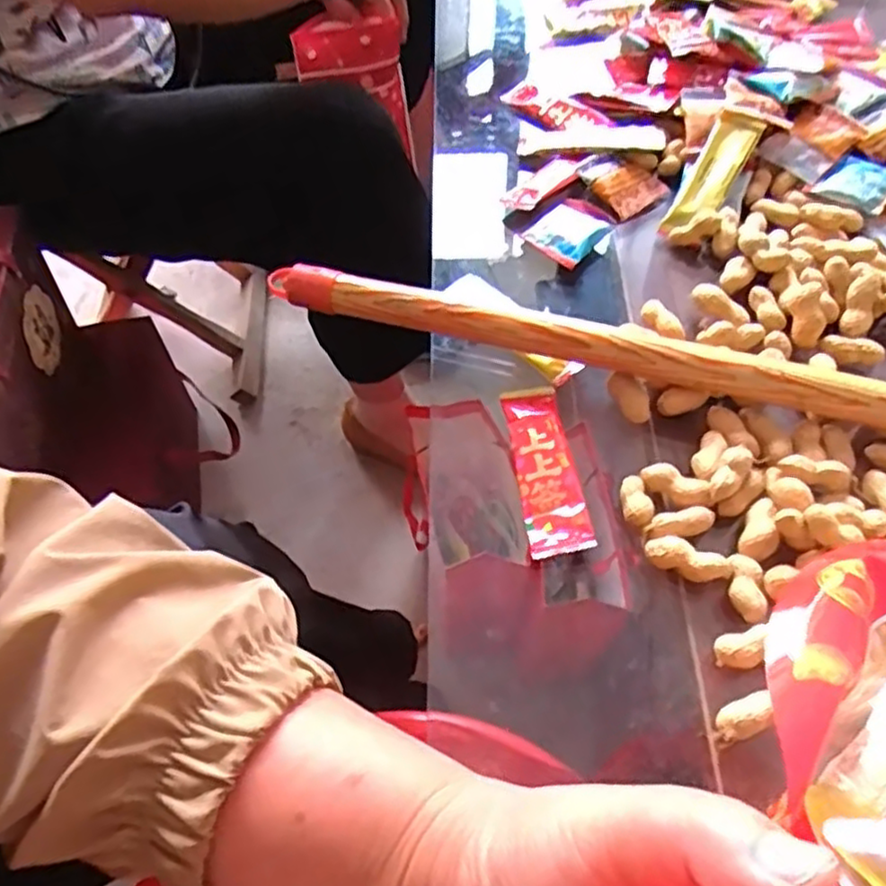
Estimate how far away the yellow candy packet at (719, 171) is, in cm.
50.4
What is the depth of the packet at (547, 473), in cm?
40.1
